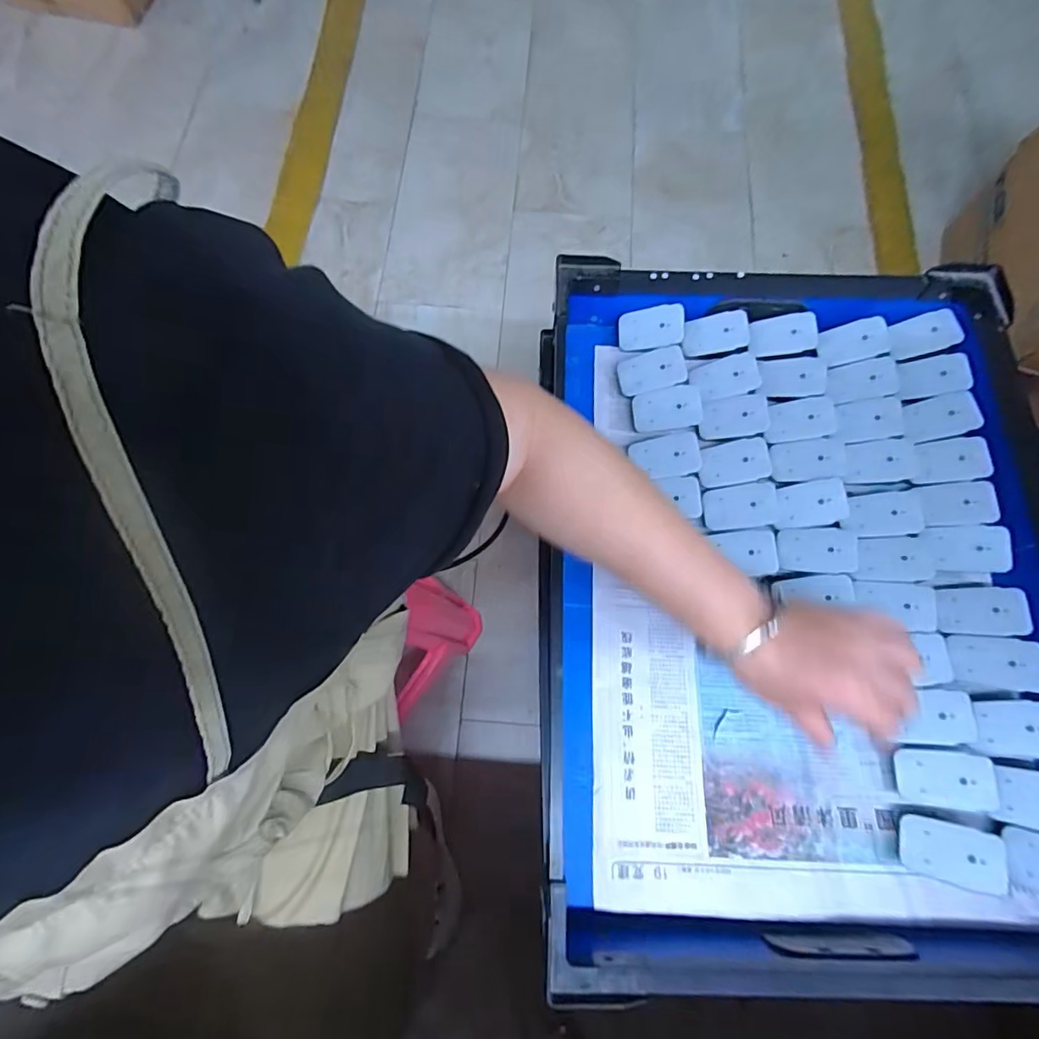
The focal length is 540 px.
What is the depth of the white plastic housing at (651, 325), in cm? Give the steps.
Edge pixels: (617, 335), (684, 321)
True size ≈ 7.5 cm
Size in the image = √((684 - 617)² + (335 - 321)²) = 68 px
Depth = focal length · true size / size in the image = 540 · 7.5 / 68 = 59.6 cm
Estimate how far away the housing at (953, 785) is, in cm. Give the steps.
Edge pixels: (894, 775), (997, 786)
True size ≈ 8.8 cm
Size in the image = √((997 - 894)² + (786 - 775)²) = 104 px
Depth = focal length · true size / size in the image = 540 · 8.8 / 104 = 45.7 cm
